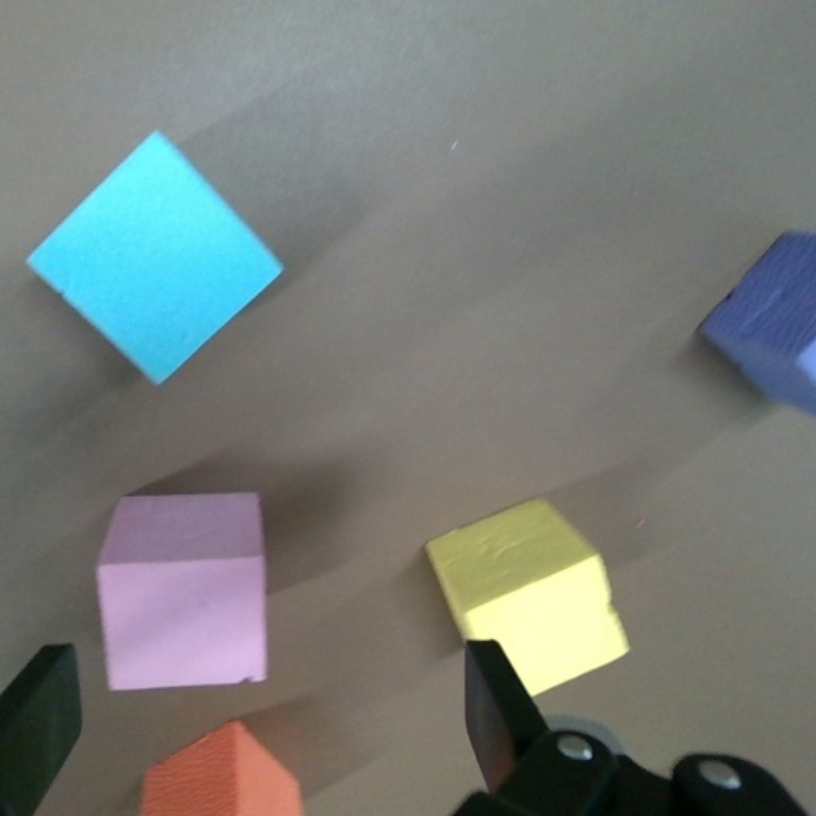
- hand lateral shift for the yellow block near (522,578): right by 101 mm
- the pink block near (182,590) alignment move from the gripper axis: left by 40 mm; down by 21 mm
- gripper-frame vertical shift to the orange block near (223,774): down by 138 mm
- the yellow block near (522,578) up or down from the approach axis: down
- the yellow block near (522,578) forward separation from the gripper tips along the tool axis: 115 mm
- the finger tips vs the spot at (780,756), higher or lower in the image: higher
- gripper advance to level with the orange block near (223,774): 144 mm
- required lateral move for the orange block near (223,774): left
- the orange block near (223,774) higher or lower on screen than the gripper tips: lower
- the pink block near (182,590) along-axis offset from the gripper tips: 90 mm
